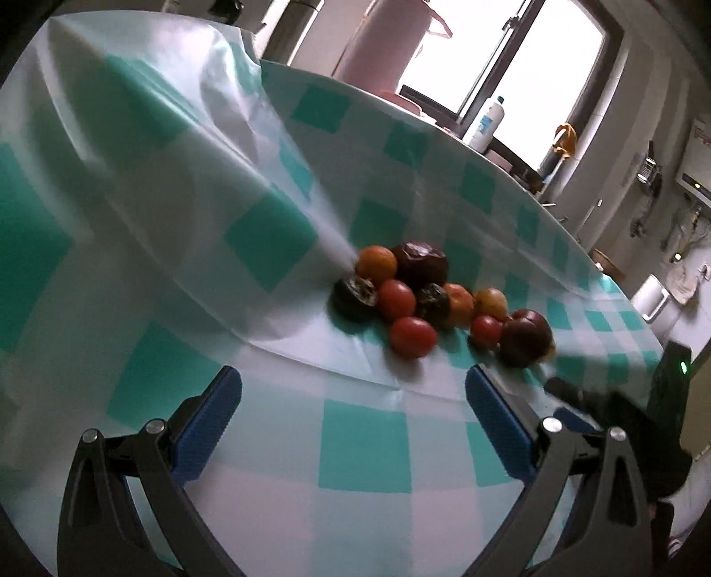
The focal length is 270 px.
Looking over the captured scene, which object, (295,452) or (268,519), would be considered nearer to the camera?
(268,519)

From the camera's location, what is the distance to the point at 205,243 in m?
0.121

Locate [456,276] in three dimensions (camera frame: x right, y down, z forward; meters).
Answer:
(0.122, -0.019, 0.313)

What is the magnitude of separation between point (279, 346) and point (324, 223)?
0.389 ft

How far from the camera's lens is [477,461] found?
6.24 inches

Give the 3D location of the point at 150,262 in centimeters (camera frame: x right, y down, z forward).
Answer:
(-9.3, -1.3, 9.9)

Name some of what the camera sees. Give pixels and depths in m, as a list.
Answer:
- white bottle (486,121): 0.764 m
- orange fruit (377,263): 0.239 m
- wrinkled dark fruit (354,296): 0.211 m
- creased green-and-white check cloth (266,248): 0.157 m
- worktop (365,448): 0.140 m
- small red tomato (485,331): 0.256 m

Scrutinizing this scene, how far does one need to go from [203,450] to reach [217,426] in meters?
0.013

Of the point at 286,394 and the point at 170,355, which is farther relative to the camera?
the point at 286,394

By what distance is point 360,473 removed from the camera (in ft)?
0.417

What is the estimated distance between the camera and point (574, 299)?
390 millimetres

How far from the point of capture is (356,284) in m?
0.220

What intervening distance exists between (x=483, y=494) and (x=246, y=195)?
24.5 cm

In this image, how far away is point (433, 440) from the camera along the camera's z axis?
161 mm

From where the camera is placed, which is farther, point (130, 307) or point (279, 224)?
point (279, 224)

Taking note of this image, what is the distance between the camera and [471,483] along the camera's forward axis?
0.143 meters

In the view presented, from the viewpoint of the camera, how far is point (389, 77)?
0.413 meters
